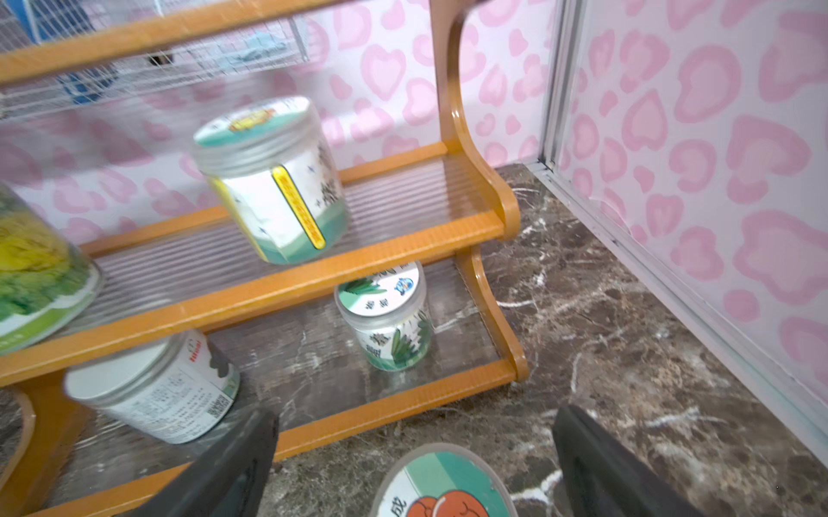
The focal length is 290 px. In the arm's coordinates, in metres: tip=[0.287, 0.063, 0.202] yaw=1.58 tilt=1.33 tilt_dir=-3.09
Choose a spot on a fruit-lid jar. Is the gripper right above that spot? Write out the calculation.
Fruit-lid jar: pixel (263, 158)
Where the gripper would land: (447, 505)
Offset right in the picture ≈ -0.081 m
Offset up in the picture ≈ 0.126 m
Picture right, in the arm's axes = (cos(yaw), sin(yaw)) = (cos(1.58), sin(1.58)) = (-0.009, 1.000)
Picture up, in the arm's axes = (-sin(yaw), cos(yaw)) = (-1.000, -0.009)
Move = offset right × picture right + offset up × picture up = -0.081 × (-0.009, 1.000) + 0.126 × (-1.000, -0.009) = (-0.125, -0.082) m
Goal = tip + move = (0.287, 0.063) + (-0.125, -0.082) = (0.162, -0.019) m
Distance to move = √((-0.125)² + (-0.082)²) = 0.149 m
Lined up (within 0.02 m)? 0.149 ≥ 0.02, so no
